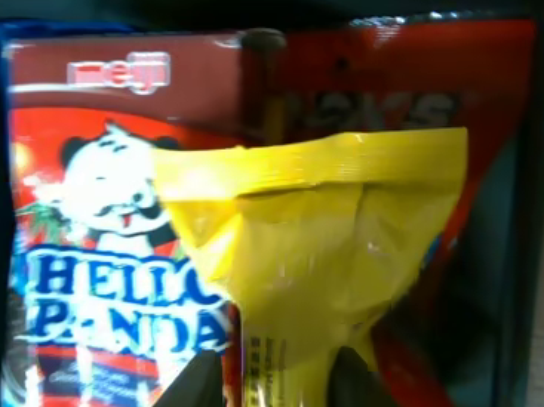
Which is the far one, the point at (x=147, y=320) or the point at (x=326, y=80)?
A: the point at (x=326, y=80)
B: the point at (x=147, y=320)

A

From the viewpoint of this shot, is the point at (x=79, y=83) under 30 centimetres away?
A: No
B: Yes

B

distance camera the point at (x=101, y=376)
A: 22.7 centimetres
B: 12.3 centimetres

B

How far off is the point at (x=171, y=42) from whoever took this picture?
A: 10.9 centimetres
B: 6.6 centimetres

A

In this picture, how far from the camera is the point at (x=119, y=67)?
A: 6.1 centimetres
B: 3.4 centimetres
C: 10.9 centimetres
D: 1.9 centimetres

C

How far are the point at (x=119, y=67) and the point at (x=101, y=376) from each other?
A: 7.8 centimetres
B: 2.2 centimetres
C: 4.1 centimetres

A

